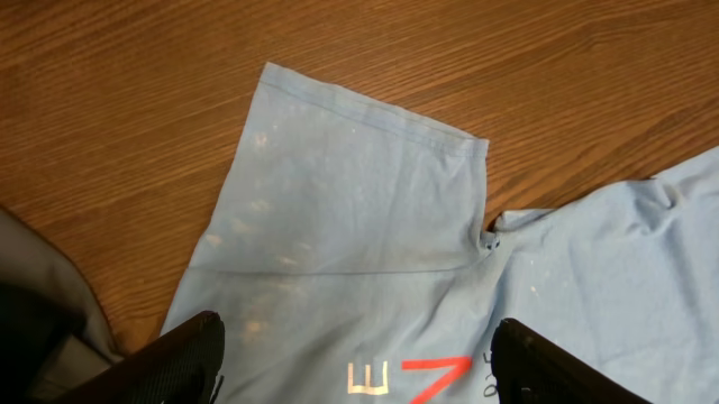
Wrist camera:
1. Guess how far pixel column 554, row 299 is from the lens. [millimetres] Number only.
298
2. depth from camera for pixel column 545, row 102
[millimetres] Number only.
313
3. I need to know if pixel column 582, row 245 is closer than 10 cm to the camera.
no
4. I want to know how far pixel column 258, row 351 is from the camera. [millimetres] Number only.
269
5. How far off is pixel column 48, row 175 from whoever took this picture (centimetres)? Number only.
26.3
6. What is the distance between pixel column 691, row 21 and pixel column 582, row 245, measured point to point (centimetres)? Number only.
24.0
